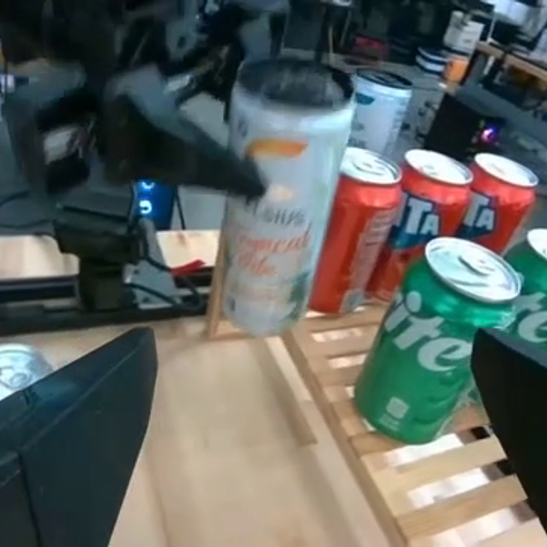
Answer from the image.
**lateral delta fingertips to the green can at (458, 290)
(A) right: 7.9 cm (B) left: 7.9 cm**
(A) right: 7.9 cm

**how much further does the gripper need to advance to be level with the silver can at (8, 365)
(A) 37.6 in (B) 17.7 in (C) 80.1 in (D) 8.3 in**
(D) 8.3 in

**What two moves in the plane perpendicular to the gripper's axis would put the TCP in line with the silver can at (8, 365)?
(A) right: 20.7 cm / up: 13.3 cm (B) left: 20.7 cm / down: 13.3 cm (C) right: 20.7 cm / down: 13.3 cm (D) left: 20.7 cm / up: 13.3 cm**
(B) left: 20.7 cm / down: 13.3 cm

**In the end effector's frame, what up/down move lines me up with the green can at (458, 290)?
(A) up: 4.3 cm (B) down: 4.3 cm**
(B) down: 4.3 cm

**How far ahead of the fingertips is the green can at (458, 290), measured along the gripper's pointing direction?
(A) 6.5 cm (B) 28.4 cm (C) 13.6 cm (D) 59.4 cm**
(C) 13.6 cm

